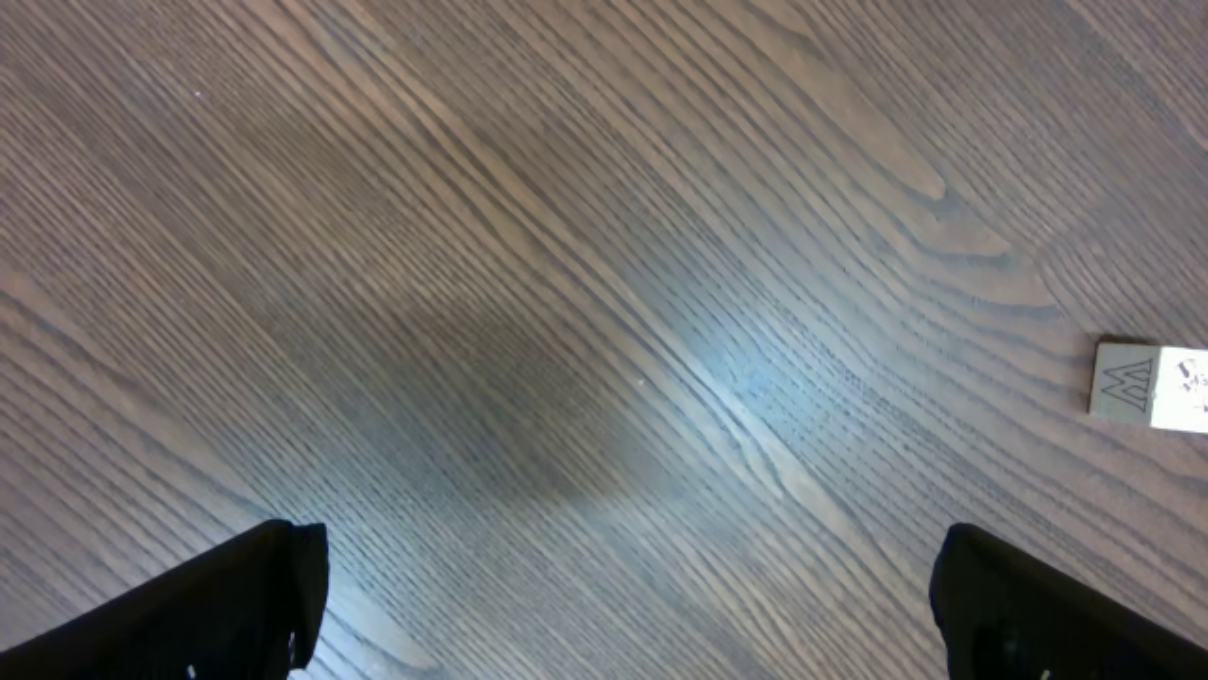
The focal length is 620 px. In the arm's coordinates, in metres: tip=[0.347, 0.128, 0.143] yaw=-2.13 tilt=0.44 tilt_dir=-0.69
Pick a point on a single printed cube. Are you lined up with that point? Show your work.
Single printed cube: at (1148, 384)
Spot straight below the gripper: (579, 419)
Offset right in the picture ≈ 0.214 m
Offset up in the picture ≈ 0.017 m
Picture right, in the arm's axes = (cos(yaw), sin(yaw)) = (cos(-2.13), sin(-2.13)) = (-0.531, -0.848)
Picture up, in the arm's axes = (-sin(yaw), cos(yaw)) = (0.848, -0.531)
Move = offset right × picture right + offset up × picture up = 0.214 × (-0.531, -0.848) + 0.017 × (0.848, -0.531) = (-0.099, -0.190) m
Target = tip + move = (0.347, 0.128) + (-0.099, -0.190) = (0.248, -0.062) m
Length of the move = √((-0.099)² + (-0.190)²) = 0.214 m
Lined up (within 0.02 m)? 0.214 ≥ 0.02, so no
